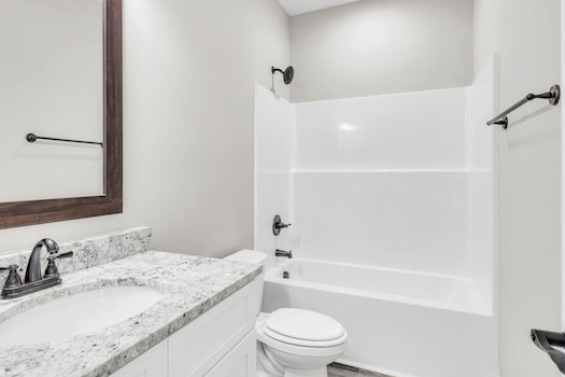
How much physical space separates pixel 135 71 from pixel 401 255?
2446 millimetres

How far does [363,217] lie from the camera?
9.45ft

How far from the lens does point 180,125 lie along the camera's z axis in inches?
63.9

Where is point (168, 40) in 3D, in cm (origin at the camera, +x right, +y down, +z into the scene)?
(-58, -75, 153)

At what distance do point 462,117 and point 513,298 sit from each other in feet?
5.11

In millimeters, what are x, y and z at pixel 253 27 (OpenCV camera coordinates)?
(-233, -1268, 2414)

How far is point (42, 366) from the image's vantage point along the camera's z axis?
536mm

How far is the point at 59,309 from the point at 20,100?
26.0 inches

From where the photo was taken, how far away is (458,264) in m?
2.61

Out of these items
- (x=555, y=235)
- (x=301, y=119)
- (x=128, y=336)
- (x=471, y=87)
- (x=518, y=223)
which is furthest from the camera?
(x=301, y=119)

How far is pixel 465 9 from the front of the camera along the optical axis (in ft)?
8.54

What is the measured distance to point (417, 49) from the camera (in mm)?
2749

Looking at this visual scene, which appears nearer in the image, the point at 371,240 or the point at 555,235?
the point at 555,235

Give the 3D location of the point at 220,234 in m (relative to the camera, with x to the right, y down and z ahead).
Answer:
(-0.40, 0.29, 1.98)

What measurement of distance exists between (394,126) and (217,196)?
5.69 ft

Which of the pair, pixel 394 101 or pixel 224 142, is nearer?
pixel 224 142

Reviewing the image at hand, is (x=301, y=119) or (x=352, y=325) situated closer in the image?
(x=352, y=325)

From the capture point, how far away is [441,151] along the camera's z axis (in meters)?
2.68

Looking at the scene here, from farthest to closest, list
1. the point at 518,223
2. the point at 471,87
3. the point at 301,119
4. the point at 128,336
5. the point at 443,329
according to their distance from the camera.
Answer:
1. the point at 301,119
2. the point at 471,87
3. the point at 443,329
4. the point at 518,223
5. the point at 128,336

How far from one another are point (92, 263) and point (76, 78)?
68cm

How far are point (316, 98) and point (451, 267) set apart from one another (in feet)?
6.20

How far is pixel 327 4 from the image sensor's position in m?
2.92

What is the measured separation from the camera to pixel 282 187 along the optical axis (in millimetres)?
2943
